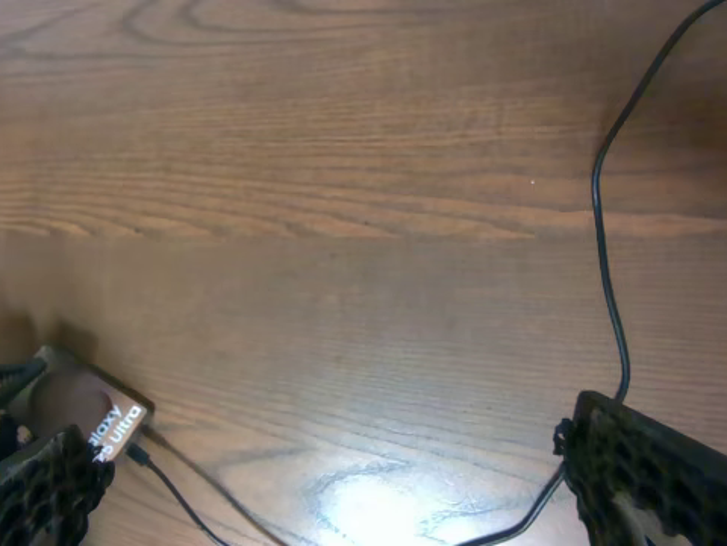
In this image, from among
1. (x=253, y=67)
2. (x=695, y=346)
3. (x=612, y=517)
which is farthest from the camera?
(x=253, y=67)

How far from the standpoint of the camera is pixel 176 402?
452mm

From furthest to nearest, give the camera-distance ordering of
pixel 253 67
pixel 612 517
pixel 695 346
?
pixel 253 67 → pixel 695 346 → pixel 612 517

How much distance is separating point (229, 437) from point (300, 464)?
72 millimetres

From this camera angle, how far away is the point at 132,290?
19.10 inches

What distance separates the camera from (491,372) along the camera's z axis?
38.0 cm

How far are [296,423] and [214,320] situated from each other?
4.86 inches

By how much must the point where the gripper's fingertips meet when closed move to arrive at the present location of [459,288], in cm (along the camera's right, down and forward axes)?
(8.4, -2.2, 30.0)

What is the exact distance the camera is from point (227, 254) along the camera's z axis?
18.07 inches

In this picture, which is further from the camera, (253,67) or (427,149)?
(253,67)

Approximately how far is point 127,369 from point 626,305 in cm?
44.0

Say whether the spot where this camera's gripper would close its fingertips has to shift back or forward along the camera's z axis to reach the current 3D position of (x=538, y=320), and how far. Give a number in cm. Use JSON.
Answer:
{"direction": "forward", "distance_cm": 28.2}

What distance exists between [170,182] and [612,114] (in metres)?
0.399

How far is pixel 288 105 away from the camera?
463mm

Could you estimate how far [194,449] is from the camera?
1.444ft

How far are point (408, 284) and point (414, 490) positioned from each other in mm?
160

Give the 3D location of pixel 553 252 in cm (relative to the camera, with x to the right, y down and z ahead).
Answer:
(14.0, -1.5, 38.0)

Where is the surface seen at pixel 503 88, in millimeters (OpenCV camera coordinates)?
(112, -149, 408)

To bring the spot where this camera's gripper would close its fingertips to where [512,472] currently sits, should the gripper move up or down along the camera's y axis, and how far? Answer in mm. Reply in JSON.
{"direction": "down", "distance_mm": 109}

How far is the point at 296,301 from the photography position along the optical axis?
43.2cm

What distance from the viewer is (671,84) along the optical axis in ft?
1.232

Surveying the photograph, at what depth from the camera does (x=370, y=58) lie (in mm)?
445

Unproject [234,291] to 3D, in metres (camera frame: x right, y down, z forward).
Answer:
(-0.122, 0.018, 0.451)

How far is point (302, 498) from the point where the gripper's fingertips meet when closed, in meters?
0.350

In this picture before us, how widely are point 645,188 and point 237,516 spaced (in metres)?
0.416

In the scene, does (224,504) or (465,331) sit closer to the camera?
(465,331)

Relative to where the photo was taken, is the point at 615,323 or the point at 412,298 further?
the point at 412,298
